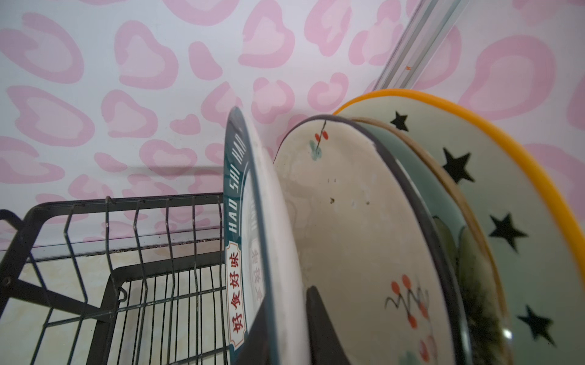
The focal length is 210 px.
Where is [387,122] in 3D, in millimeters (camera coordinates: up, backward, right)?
(37, -131, 62)

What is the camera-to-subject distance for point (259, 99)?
0.273m

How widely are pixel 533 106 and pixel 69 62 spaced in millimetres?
431

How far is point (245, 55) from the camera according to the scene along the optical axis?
231 millimetres

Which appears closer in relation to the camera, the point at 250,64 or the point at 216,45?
the point at 216,45

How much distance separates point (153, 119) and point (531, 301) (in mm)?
341

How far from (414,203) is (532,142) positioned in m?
0.205

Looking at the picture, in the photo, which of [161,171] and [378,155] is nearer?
[378,155]

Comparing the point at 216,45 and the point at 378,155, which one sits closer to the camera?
the point at 378,155

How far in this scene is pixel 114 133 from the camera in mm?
259

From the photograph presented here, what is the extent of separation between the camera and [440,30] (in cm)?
22.9

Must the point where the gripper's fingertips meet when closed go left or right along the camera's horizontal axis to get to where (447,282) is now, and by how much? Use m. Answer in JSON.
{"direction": "right", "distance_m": 0.050}

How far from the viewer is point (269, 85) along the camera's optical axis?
263 mm

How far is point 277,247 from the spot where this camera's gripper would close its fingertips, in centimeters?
4.0

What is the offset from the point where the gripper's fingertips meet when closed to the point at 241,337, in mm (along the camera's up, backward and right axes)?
(-57, -59, -35)

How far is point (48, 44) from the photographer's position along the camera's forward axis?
0.186 meters

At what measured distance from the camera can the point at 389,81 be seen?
10.82 inches

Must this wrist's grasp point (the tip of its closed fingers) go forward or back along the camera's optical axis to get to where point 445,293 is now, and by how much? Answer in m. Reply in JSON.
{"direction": "back", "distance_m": 0.031}

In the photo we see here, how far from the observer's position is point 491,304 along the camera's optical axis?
7.0 centimetres

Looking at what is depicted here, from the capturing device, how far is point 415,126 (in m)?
0.114

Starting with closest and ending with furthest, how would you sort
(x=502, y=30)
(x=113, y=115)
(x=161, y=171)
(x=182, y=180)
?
1. (x=502, y=30)
2. (x=113, y=115)
3. (x=161, y=171)
4. (x=182, y=180)

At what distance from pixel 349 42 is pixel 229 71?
0.148 meters

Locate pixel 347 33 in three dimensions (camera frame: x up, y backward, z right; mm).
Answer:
(165, -240, 67)

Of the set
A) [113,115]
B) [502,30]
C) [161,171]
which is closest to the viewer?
[502,30]

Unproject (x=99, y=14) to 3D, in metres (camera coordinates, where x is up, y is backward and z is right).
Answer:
(0.141, -0.181, -0.169)

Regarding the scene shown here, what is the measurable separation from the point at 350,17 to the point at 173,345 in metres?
0.487

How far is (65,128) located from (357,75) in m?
0.369
